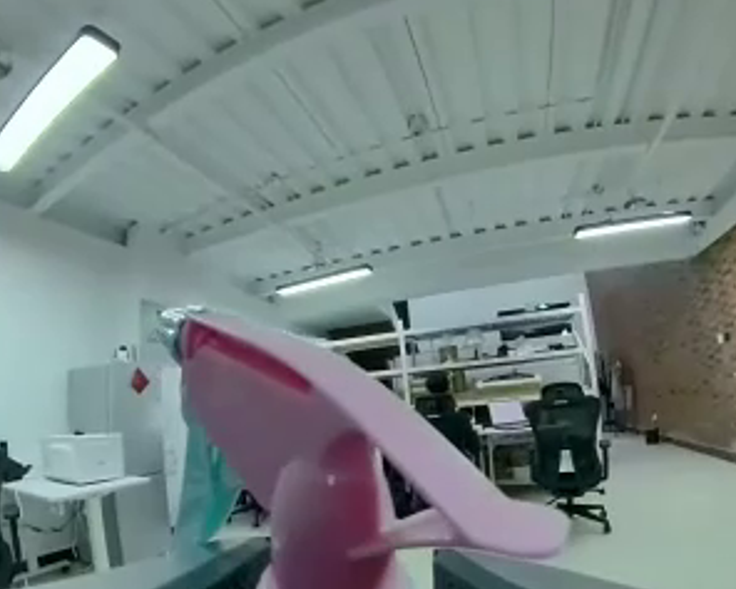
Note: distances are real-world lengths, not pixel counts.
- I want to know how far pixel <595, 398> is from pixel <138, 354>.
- about 3.70 m
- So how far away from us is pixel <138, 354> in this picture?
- about 3.01 m
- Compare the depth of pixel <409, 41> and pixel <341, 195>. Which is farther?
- pixel <341, 195>
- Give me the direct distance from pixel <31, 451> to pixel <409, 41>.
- about 3.57 m
